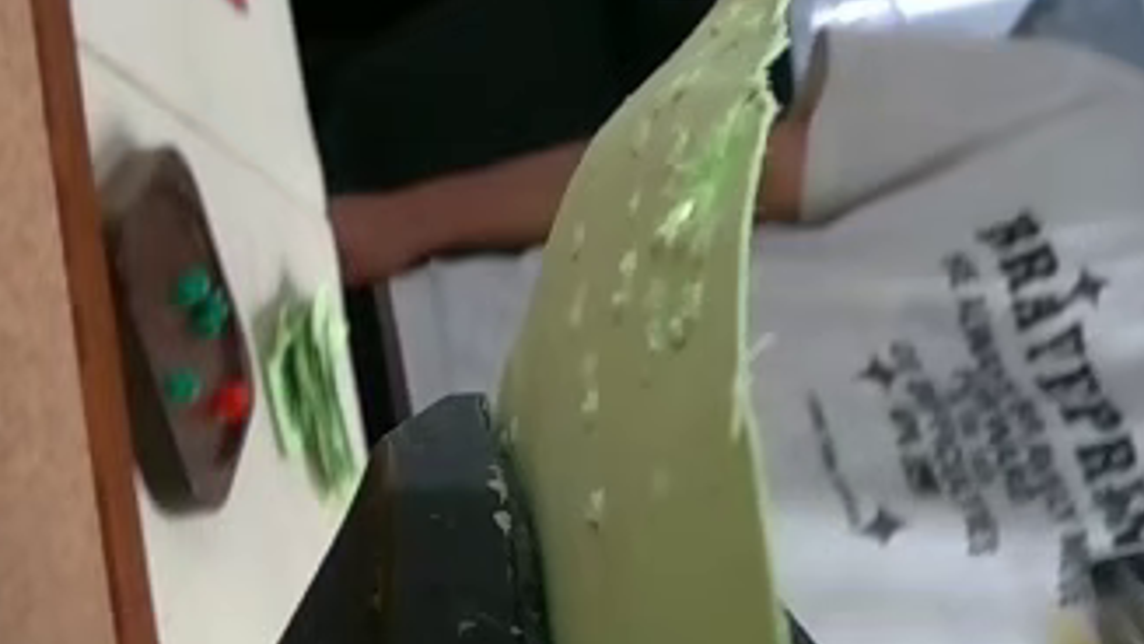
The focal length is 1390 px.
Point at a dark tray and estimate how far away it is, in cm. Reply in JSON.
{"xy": [152, 208], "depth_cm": 37.2}
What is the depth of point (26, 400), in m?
0.274
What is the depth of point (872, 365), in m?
0.864
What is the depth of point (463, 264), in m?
0.908
